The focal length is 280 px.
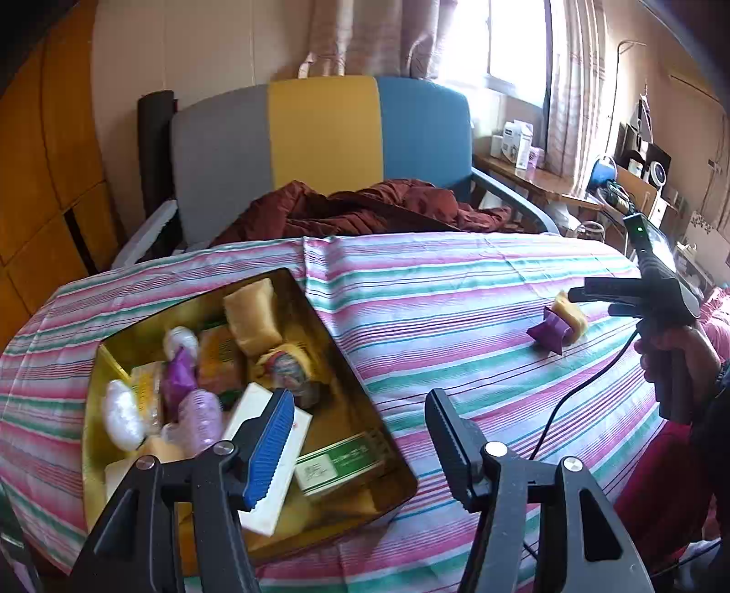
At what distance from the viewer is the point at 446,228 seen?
55.2cm

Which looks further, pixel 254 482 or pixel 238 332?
pixel 238 332

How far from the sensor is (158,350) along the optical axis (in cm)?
29.2

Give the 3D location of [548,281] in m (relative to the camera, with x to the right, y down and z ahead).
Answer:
(0.339, -0.067, 0.414)

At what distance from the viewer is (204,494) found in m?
0.053

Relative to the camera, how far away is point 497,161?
109.1cm

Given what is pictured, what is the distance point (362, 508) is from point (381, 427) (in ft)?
0.238

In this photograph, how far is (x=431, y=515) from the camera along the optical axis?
0.176 metres

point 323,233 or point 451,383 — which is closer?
point 451,383

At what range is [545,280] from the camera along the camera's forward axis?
0.416m

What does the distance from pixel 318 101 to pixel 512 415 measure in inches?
39.39

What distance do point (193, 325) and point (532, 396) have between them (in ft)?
1.325

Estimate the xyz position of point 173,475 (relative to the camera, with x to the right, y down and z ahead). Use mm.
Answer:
(-56, 47, 61)

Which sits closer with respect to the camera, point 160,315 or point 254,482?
point 254,482

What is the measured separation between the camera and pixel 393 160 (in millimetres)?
872

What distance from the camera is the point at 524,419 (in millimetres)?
234

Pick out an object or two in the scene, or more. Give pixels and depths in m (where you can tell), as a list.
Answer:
- green-and-white packet [340,463]: 0.178 m
- yellow sponge [251,317]: 0.257 m
- dark red garment [365,210]: 0.572 m
- gold tin box [361,388]: 0.209 m
- white carton [292,438]

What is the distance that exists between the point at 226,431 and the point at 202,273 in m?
0.345
